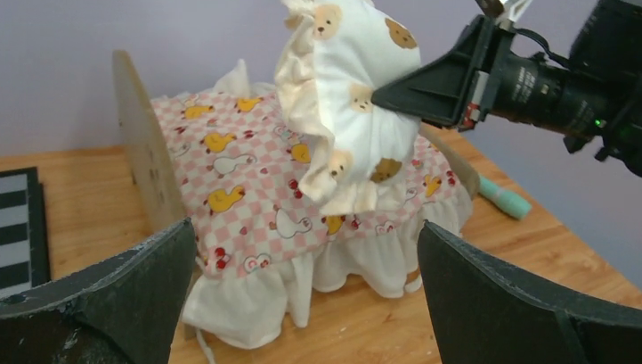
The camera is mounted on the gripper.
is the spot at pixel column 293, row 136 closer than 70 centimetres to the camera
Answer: yep
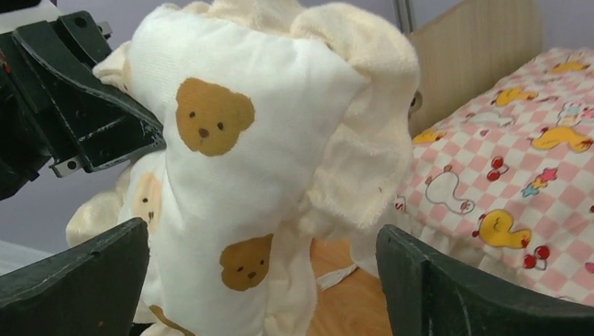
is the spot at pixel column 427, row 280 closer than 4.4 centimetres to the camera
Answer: nope
